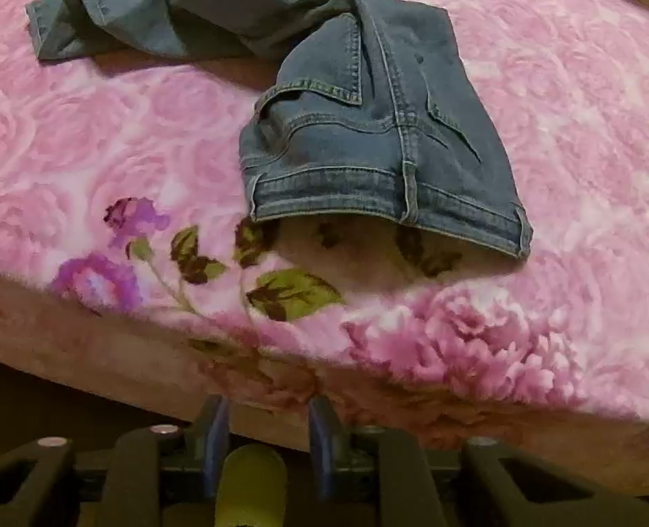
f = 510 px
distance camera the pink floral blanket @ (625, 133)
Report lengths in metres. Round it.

0.60 metres

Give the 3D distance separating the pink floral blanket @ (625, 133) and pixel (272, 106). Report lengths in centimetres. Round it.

49 centimetres

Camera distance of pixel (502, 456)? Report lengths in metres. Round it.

0.09 metres

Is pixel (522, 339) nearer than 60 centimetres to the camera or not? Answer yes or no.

yes

